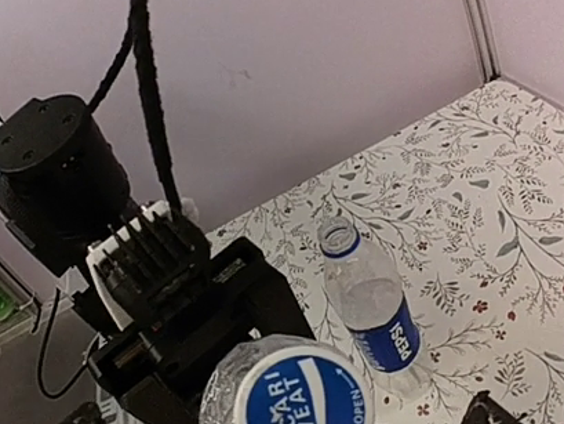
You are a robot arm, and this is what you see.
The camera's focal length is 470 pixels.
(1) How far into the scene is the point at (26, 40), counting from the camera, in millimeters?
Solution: The depth is 615mm.
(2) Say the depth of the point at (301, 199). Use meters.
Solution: Its depth is about 0.783m.
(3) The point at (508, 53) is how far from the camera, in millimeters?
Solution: Somewhere near 767mm.
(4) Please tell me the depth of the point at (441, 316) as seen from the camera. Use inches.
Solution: Around 20.0in.
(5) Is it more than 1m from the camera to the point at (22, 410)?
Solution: No
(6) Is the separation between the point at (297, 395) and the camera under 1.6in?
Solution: No
